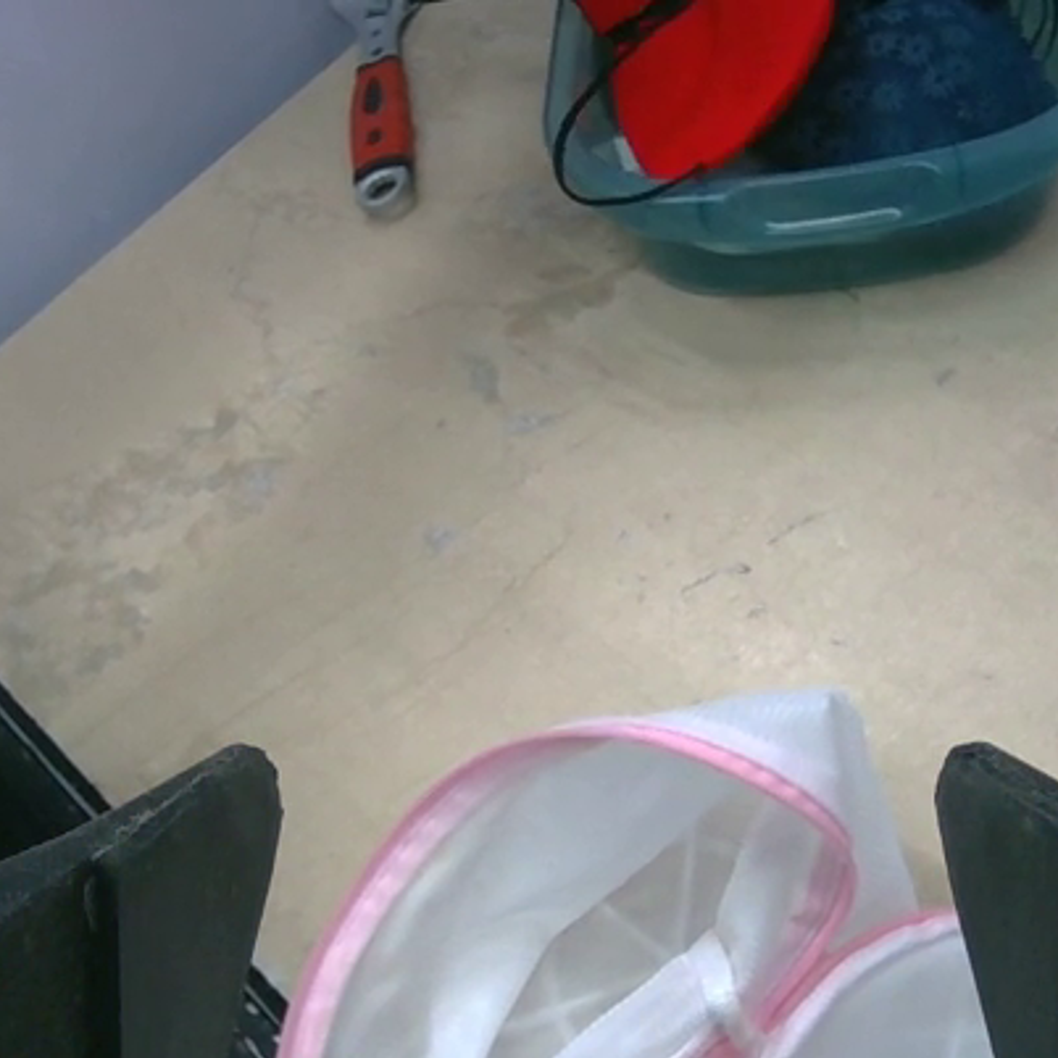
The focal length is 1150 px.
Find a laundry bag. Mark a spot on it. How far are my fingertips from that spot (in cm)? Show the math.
Where the fingertips would meet: pixel (606, 767), depth: about 15.0 cm
Laundry bag: pixel (617, 888), depth: about 37.8 cm
Ahead = object depth - fingertip depth = 37.8 - 15.0 = 22.8 cm
Right of the fingertips: about 0.1 cm
Down from the fingertips: about 6.3 cm
Distance = sqrt(ahead^2 + right^2 + down^2) = sqrt(22.8^2 + 0.1^2 + 6.3^2) = 23.7 cm
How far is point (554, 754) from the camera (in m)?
0.331
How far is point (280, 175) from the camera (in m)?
0.677
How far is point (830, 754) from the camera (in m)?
0.297
